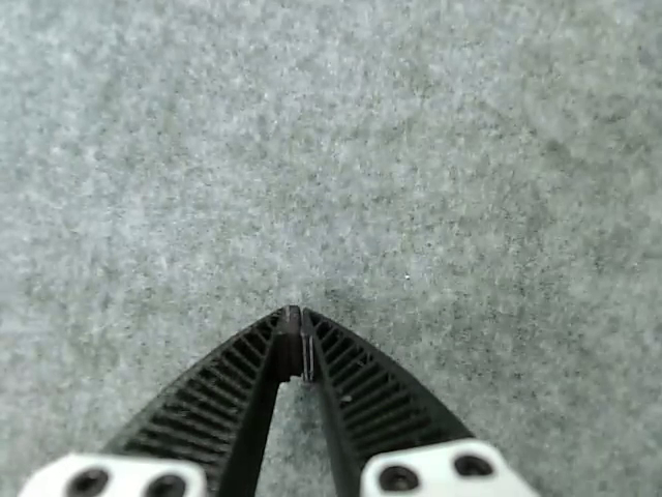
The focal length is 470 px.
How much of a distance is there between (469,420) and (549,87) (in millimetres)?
91

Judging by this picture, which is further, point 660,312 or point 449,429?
point 660,312

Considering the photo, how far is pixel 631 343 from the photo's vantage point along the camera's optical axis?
12.2 centimetres

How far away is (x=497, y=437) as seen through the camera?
0.122 meters

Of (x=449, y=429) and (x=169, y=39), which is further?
(x=169, y=39)

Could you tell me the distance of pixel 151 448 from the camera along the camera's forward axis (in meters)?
0.080

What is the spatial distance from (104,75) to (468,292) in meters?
0.119

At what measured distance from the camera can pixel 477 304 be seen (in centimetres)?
12.5

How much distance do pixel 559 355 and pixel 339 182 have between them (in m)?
0.073

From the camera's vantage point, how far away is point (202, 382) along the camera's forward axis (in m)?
0.097

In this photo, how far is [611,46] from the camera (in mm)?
127

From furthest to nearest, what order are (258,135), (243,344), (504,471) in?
(258,135)
(243,344)
(504,471)

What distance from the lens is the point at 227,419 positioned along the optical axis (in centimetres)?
9.0

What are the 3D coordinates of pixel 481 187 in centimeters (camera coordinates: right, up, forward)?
(4.4, 1.5, 12.7)

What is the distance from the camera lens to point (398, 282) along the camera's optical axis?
127 millimetres

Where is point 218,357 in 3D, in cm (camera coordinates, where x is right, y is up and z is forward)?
(-2.2, -2.5, 10.5)

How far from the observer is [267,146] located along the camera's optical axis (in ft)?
0.434

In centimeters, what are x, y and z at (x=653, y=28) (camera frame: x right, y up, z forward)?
(9.0, 5.8, 12.6)

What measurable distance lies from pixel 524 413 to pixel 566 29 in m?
0.103

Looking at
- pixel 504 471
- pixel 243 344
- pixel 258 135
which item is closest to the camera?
pixel 504 471

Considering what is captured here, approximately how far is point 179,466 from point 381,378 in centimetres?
4.4

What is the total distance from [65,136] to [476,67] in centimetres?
11.8

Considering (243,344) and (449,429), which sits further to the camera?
(243,344)
